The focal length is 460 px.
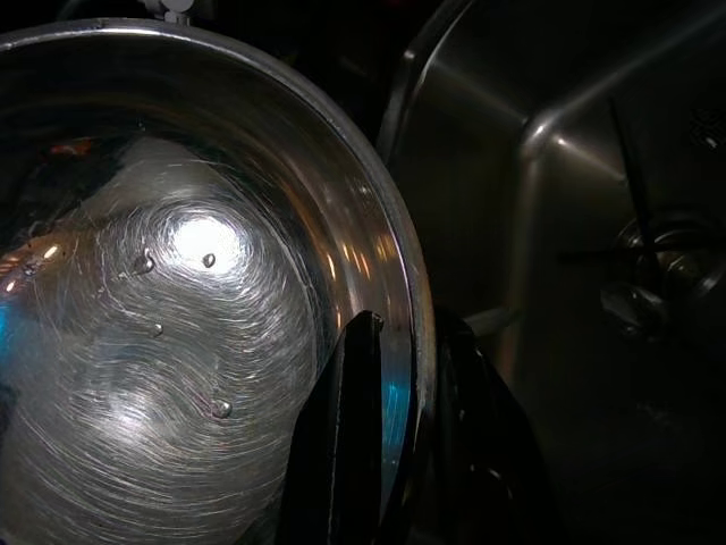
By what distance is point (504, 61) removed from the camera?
0.52 m

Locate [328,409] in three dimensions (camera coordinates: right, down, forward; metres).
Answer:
(-0.006, 0.023, 0.075)

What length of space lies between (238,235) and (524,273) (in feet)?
1.46

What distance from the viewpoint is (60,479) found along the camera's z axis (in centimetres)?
12.4

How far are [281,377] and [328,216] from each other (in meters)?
0.04

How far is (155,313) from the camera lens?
133mm

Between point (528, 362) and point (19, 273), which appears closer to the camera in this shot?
point (19, 273)

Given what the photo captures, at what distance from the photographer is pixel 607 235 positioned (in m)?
0.47

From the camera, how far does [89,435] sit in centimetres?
12.8

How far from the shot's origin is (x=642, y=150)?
46.6cm

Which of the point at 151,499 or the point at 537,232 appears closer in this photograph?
the point at 151,499

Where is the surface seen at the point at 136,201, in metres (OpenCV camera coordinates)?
(-0.068, -0.020, 0.136)

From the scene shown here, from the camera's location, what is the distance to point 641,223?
447 millimetres

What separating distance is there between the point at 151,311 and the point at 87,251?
0.091ft

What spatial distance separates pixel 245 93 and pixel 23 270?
0.09 meters

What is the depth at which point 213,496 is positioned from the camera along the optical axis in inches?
4.70

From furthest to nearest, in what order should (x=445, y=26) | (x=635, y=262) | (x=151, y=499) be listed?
(x=445, y=26), (x=635, y=262), (x=151, y=499)

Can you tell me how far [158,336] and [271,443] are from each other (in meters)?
0.04

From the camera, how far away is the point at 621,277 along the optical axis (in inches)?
17.26

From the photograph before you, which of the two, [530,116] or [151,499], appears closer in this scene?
[151,499]

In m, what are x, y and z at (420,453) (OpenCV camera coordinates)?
(0.010, 0.033, 0.080)

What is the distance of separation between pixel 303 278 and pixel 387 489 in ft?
0.21

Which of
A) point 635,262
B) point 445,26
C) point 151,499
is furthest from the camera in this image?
point 445,26
